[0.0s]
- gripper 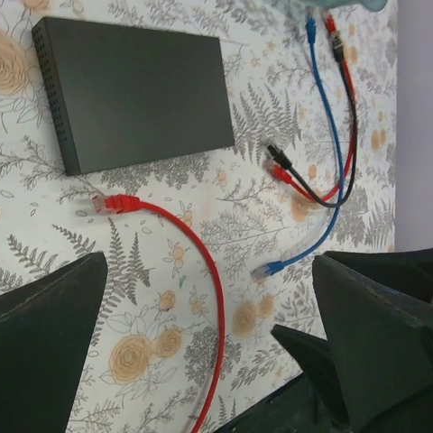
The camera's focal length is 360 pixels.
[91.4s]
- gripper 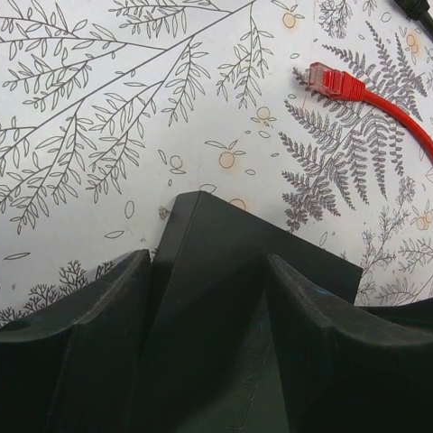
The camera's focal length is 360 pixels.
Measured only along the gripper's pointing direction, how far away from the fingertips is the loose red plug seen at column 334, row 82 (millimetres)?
approx. 101 millimeters
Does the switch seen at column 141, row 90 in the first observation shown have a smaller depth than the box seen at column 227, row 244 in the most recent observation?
no
